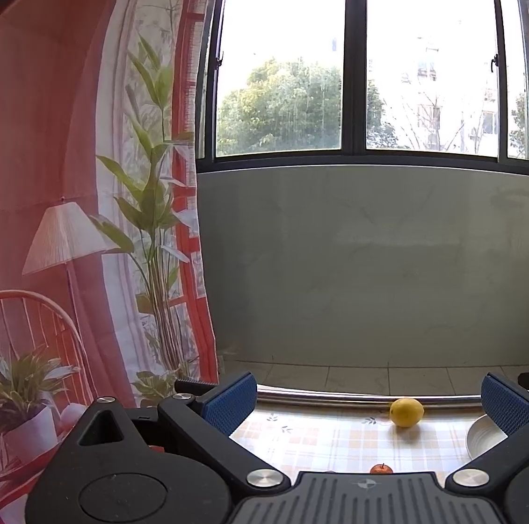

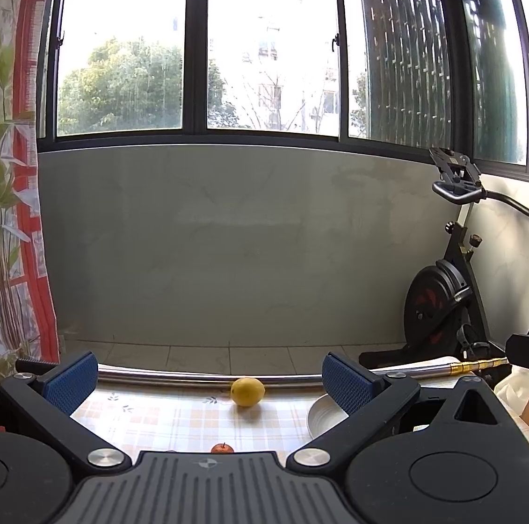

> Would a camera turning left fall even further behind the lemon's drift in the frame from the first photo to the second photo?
no
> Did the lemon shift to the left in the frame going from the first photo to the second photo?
yes
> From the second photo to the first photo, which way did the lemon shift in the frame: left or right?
right
